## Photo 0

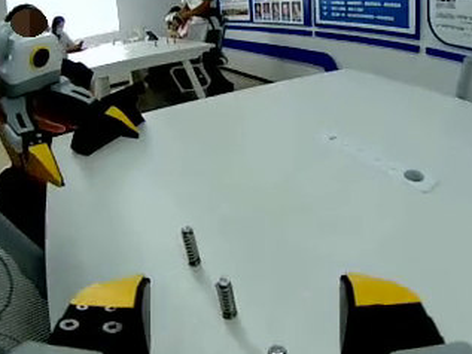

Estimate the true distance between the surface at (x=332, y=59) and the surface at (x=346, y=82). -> Around 1925 mm
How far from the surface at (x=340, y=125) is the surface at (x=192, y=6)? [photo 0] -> Around 2378 mm
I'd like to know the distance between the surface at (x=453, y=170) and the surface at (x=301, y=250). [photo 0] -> Around 361 mm
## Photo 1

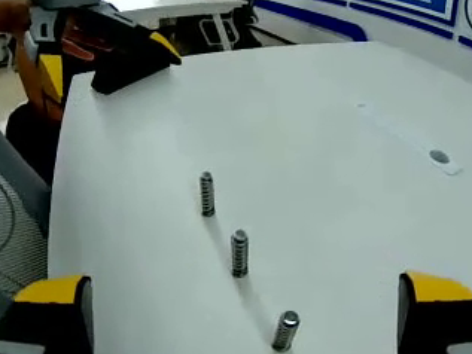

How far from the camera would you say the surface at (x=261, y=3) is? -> Around 4031 mm
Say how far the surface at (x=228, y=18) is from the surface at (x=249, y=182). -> Around 2343 mm
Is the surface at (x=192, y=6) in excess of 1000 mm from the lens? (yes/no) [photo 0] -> Yes
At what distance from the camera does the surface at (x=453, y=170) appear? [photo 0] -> Around 498 mm
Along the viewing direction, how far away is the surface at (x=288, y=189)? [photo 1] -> Around 409 mm
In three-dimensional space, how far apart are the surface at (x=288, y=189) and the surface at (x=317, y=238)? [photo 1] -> Around 90 mm
